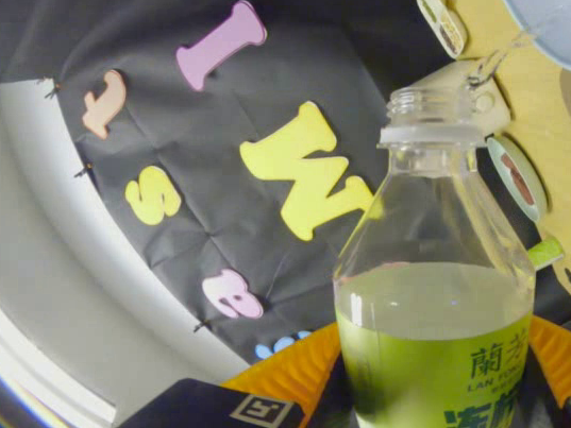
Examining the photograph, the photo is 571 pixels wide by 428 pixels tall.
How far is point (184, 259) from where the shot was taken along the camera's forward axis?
1339 millimetres

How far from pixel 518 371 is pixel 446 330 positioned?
3.8cm

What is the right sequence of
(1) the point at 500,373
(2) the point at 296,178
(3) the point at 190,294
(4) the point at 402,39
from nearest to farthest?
(1) the point at 500,373 → (4) the point at 402,39 → (2) the point at 296,178 → (3) the point at 190,294

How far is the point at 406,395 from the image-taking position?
86 mm

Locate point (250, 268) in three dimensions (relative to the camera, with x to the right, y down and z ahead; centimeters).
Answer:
(-13.8, 22.0, 122.9)

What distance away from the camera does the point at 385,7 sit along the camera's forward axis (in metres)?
0.651

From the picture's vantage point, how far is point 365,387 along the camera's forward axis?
99 mm

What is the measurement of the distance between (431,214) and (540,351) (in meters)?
0.070

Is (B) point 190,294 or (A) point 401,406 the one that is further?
(B) point 190,294

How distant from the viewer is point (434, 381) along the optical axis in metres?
0.080

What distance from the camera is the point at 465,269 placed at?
0.080 m

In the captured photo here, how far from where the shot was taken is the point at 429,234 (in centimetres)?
8.5

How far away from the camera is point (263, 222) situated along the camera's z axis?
1.102 m

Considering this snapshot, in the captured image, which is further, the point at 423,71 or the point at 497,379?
the point at 423,71

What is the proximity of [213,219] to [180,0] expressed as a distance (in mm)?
806

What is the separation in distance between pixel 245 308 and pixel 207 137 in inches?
29.93

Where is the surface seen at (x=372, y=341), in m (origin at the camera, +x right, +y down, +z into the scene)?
(0.021, 0.042, 0.091)
